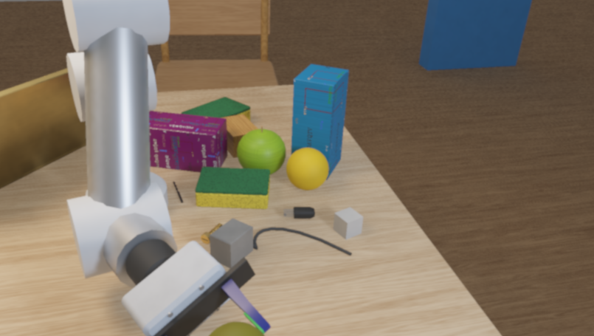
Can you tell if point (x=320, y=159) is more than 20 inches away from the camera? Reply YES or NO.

YES

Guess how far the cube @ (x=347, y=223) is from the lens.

roughly 28.8 inches

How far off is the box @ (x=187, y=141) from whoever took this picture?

roughly 33.9 inches

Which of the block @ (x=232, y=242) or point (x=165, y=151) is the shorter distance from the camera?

the block @ (x=232, y=242)

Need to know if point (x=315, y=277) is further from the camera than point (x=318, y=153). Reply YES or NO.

NO

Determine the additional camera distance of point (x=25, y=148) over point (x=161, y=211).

roughly 9.0 inches

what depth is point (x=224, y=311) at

roughly 24.4 inches

